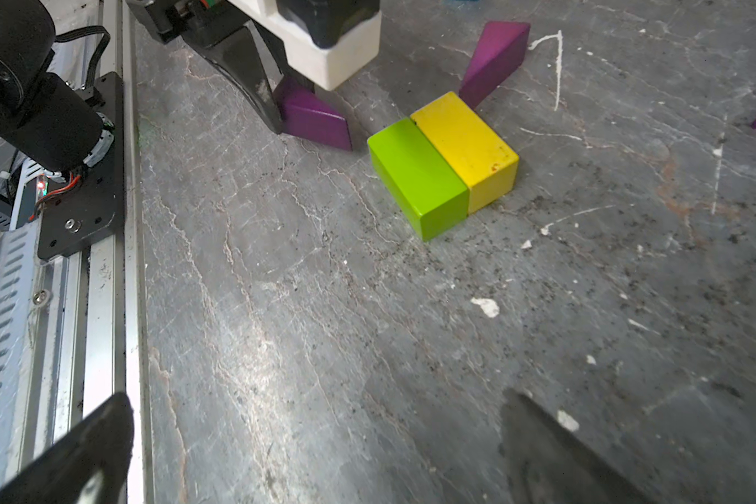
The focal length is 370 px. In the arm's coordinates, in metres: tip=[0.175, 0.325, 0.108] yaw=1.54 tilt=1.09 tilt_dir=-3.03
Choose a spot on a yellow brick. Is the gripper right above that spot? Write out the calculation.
Yellow brick: pixel (467, 146)
Where the gripper would land: (380, 438)
Error right in the image ≈ 0.061 m
Error up in the image ≈ 0.124 m
Image right, in the arm's axes = (cos(yaw), sin(yaw)) = (cos(1.54), sin(1.54)) = (0.031, 1.000)
Image up, in the arm's axes = (-sin(yaw), cos(yaw)) = (-1.000, 0.031)
Move = error right × image right + error up × image up = 0.061 × (0.031, 1.000) + 0.124 × (-1.000, 0.031) = (-0.122, 0.065) m
Target = tip + move = (0.175, 0.325) + (-0.122, 0.065) = (0.053, 0.390) m
Distance to move = √((-0.122)² + 0.065²) = 0.138 m
Lined up (within 0.02 m)? 0.138 ≥ 0.02, so no
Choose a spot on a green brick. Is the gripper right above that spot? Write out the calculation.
Green brick: pixel (416, 176)
Where the gripper would land: (380, 438)
Error right in the image ≈ 0.033 m
Error up in the image ≈ 0.112 m
Image right, in the arm's axes = (cos(yaw), sin(yaw)) = (cos(1.54), sin(1.54)) = (0.031, 1.000)
Image up, in the arm's axes = (-sin(yaw), cos(yaw)) = (-1.000, 0.031)
Move = error right × image right + error up × image up = 0.033 × (0.031, 1.000) + 0.112 × (-1.000, 0.031) = (-0.111, 0.036) m
Target = tip + move = (0.175, 0.325) + (-0.111, 0.036) = (0.064, 0.361) m
Distance to move = √((-0.111)² + 0.036²) = 0.117 m
Lined up (within 0.02 m)? 0.117 ≥ 0.02, so no
